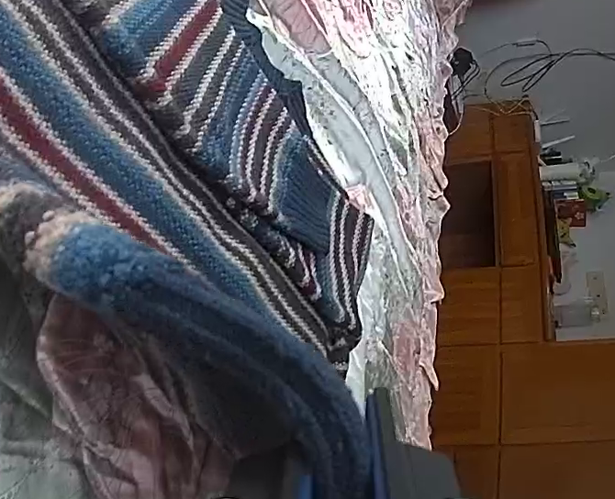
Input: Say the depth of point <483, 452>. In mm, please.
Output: 1731
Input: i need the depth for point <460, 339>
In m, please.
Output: 1.992
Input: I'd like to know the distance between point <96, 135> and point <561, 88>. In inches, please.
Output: 98.6
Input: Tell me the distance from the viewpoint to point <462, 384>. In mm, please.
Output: 1891
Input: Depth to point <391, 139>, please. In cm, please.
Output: 89.0
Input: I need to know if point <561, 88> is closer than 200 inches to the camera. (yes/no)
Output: Yes
